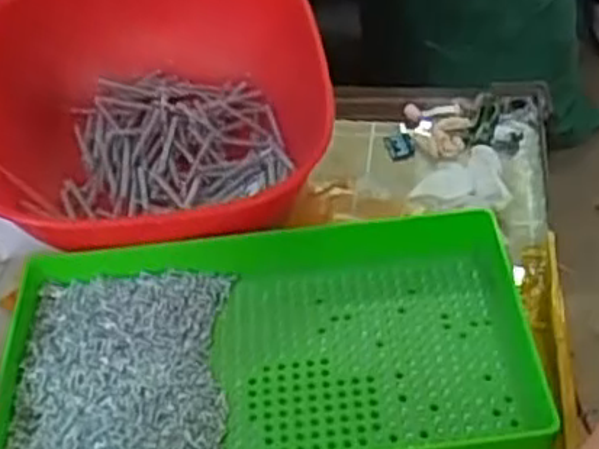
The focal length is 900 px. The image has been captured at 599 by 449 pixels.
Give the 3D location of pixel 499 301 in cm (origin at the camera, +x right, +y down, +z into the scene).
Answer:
(10.2, 4.0, 45.4)

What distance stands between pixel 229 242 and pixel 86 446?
0.415 feet

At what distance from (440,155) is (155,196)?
179 mm

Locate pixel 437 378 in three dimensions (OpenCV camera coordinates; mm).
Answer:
(66, 74, 428)

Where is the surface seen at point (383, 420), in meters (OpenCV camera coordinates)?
(0.039, 0.091, 0.413)

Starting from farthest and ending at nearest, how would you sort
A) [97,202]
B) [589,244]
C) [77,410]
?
1. [589,244]
2. [97,202]
3. [77,410]

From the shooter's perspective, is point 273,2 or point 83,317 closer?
point 83,317

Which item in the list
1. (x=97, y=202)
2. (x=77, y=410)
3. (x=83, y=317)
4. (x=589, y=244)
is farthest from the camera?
(x=589, y=244)

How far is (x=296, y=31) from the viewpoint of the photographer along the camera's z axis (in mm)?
554

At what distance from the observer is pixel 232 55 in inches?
23.32

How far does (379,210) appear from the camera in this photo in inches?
21.36

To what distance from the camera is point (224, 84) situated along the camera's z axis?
0.598m

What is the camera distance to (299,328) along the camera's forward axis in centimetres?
46.1

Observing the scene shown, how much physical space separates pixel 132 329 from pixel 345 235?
118 millimetres

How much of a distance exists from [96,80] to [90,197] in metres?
0.091

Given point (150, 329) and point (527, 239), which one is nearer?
point (150, 329)

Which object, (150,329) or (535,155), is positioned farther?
(535,155)

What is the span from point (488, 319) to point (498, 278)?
0.026m

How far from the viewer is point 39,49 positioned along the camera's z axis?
58.1 centimetres

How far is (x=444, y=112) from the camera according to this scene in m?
0.594

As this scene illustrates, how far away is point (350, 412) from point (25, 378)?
0.502ft

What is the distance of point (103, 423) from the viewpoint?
415 mm

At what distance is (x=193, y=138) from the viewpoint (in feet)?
1.857
